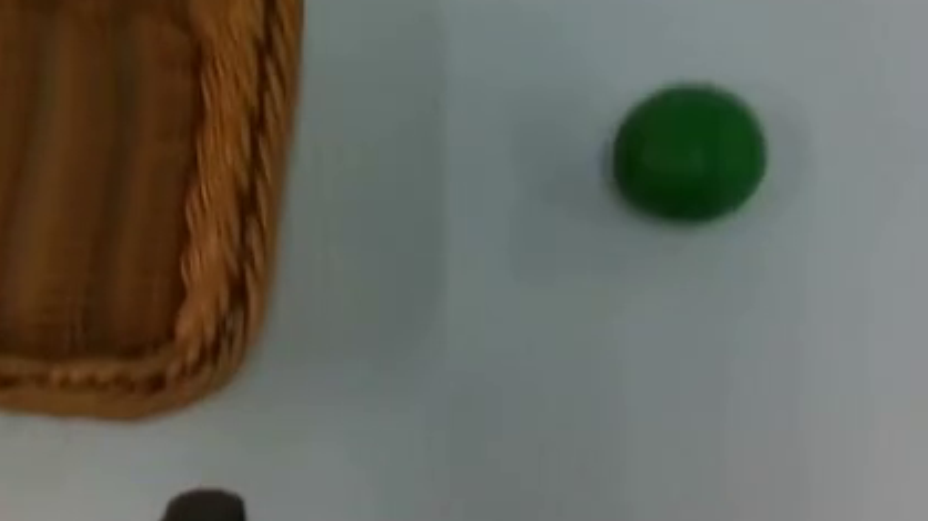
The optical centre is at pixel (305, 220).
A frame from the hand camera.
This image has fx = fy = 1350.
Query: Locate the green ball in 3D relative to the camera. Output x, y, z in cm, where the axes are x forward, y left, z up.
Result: 39.0, -11.1, 2.0
